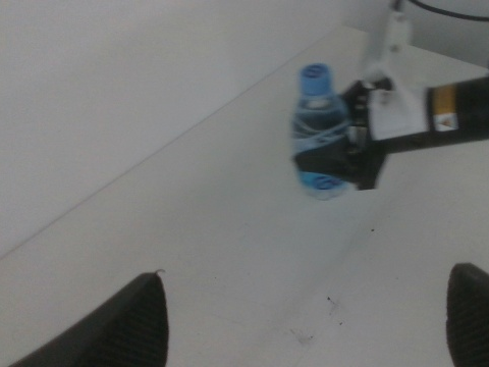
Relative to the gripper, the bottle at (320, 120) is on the right.
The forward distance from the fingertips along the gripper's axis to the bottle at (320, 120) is 33 centimetres.
